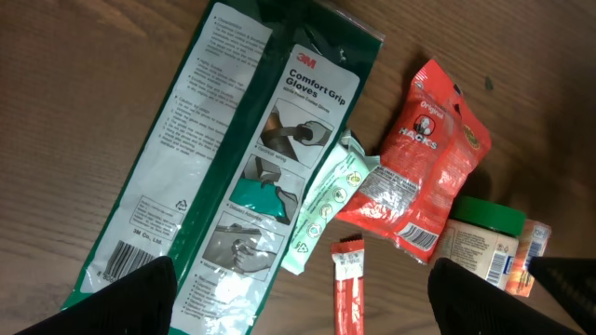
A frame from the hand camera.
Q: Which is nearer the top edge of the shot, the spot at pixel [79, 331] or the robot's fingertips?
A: the robot's fingertips
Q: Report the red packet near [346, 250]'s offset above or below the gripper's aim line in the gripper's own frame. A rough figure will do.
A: down 5 inches
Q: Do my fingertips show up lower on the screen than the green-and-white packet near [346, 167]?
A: yes
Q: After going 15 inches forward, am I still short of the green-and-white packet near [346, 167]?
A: no
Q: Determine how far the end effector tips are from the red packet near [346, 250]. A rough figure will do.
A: 8 inches
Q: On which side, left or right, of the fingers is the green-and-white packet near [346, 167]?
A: right
